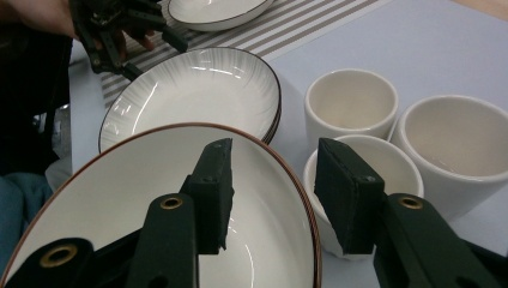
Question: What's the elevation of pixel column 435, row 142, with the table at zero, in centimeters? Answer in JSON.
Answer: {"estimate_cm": 2.9}

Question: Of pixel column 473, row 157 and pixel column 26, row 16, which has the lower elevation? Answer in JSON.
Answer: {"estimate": "pixel column 473, row 157"}

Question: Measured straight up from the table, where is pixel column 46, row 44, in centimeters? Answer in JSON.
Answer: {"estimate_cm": 3.8}

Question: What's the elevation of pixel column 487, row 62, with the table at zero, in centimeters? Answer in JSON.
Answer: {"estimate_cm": 0.0}

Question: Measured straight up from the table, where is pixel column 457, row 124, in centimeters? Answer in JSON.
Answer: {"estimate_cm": 5.0}

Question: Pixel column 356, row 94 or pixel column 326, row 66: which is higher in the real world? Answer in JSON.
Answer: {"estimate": "pixel column 356, row 94"}

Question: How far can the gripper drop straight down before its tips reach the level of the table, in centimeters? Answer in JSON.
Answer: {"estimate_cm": 11.1}

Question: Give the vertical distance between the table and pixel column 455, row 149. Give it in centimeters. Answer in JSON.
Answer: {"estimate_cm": 2.9}

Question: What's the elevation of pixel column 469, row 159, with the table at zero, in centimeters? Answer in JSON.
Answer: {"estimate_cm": 3.0}

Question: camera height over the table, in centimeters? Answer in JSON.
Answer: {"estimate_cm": 20.6}

